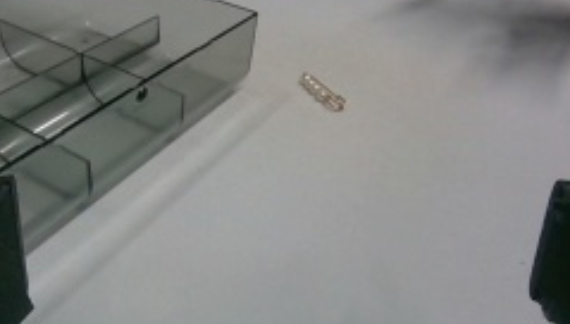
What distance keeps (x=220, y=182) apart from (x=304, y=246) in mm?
48

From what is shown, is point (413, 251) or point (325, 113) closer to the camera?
point (413, 251)

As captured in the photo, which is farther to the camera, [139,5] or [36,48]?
[139,5]

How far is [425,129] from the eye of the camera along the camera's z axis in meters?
0.29

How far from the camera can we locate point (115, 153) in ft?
0.65

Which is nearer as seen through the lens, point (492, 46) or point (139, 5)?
point (139, 5)

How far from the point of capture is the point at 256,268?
192 millimetres

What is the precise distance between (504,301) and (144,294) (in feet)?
0.44

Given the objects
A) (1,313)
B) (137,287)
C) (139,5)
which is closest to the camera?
(1,313)

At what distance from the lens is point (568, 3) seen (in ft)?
1.59

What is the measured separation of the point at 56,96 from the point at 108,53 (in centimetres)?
3.7

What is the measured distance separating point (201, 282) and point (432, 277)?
0.09 metres

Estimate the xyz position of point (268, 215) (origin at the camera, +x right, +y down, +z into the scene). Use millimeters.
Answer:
(-7, 22, 215)

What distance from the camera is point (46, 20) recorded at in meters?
0.29

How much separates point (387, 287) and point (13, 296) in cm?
14.7

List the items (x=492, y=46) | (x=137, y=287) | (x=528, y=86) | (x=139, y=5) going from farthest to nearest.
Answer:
(x=492, y=46)
(x=528, y=86)
(x=139, y=5)
(x=137, y=287)

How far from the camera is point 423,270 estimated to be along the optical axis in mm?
207

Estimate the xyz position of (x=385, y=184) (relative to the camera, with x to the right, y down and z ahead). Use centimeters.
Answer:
(4.5, 1.1, 24.4)

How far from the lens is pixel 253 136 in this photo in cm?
25.8

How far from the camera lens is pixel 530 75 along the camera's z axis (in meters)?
0.36

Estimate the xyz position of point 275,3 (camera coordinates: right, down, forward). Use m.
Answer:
(-0.008, -0.119, 0.394)

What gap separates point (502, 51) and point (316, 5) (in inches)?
5.37

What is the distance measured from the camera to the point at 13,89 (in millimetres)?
246
